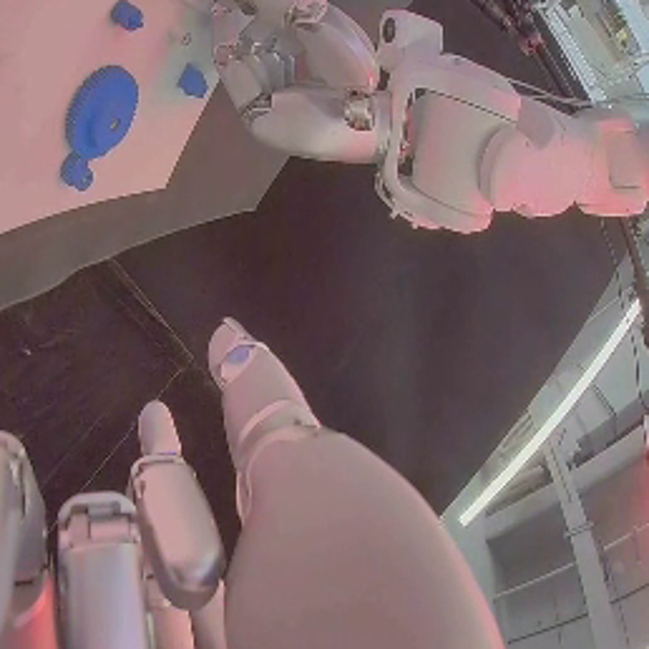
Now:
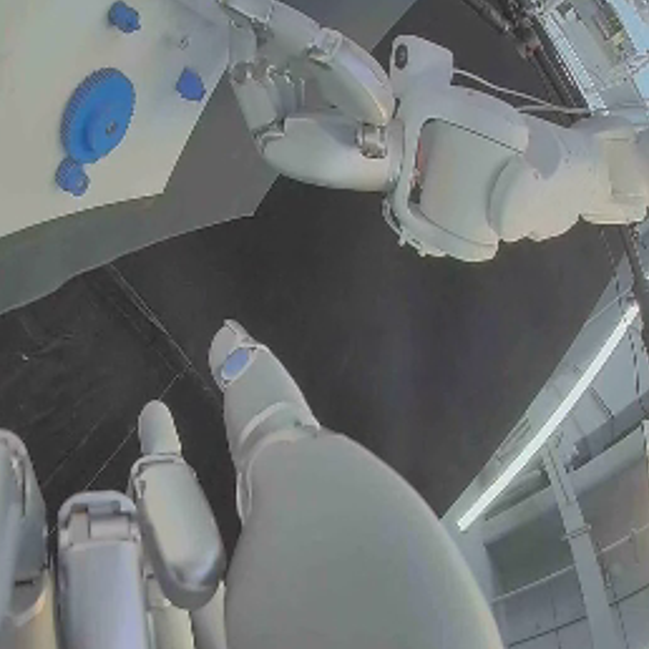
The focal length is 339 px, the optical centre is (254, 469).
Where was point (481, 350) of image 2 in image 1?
[482, 347]
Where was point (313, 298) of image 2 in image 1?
[314, 293]
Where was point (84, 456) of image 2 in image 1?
[86, 450]
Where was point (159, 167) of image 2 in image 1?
[162, 162]
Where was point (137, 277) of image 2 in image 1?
[139, 272]
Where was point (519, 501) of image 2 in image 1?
[520, 498]
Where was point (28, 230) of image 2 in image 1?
[33, 224]
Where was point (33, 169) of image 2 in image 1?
[39, 165]
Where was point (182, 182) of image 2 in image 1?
[184, 177]
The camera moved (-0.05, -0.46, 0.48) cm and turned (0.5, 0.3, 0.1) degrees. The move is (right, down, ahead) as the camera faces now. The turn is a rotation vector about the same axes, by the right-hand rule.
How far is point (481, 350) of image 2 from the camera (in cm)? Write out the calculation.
In image 1: (482, 347)
Lens distortion: too large to triangulate
Estimated depth ≈ 94.1 cm
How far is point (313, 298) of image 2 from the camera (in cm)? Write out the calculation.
In image 1: (314, 293)
Lens distortion: too large to triangulate
Estimated depth ≈ 91.8 cm
